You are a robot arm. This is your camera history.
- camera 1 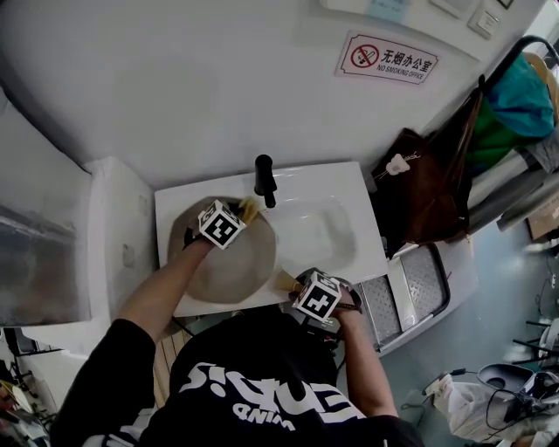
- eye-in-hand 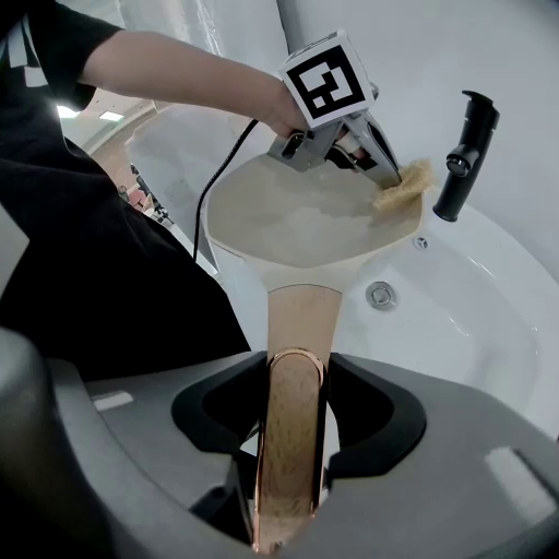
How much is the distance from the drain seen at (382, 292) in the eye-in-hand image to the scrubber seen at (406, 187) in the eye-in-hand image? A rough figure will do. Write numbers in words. seventeen centimetres
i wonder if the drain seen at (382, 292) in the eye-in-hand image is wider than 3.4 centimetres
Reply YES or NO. YES
